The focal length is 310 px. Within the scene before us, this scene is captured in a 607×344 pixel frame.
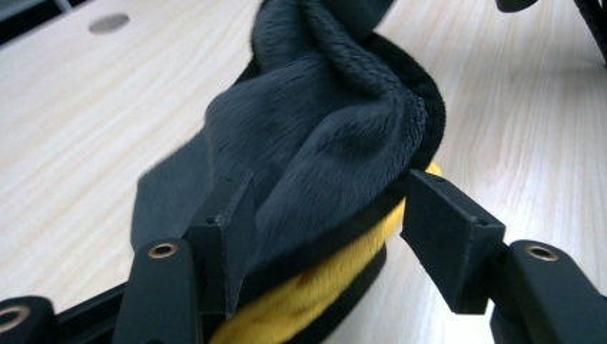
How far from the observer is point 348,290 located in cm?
16.3

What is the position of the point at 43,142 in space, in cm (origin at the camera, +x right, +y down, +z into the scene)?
(-21.8, -2.4, 25.9)

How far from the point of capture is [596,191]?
0.188 metres

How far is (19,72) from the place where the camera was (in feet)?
1.097

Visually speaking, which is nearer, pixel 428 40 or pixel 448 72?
pixel 448 72

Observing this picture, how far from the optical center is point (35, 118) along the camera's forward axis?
0.281 metres

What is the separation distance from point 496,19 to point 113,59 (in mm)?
408

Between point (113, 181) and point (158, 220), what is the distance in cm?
6.5

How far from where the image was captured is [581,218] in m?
0.178

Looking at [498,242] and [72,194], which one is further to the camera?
[72,194]

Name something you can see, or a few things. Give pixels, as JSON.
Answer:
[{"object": "cloth", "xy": [322, 136]}]

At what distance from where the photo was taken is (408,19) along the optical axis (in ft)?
1.091

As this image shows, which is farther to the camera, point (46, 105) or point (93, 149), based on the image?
point (46, 105)

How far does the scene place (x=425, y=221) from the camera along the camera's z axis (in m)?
0.088

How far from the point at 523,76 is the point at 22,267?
1.282ft

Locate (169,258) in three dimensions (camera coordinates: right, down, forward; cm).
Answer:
(-2.7, 1.8, 6.2)

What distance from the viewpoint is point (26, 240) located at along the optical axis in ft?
0.658

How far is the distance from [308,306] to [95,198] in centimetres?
17.3
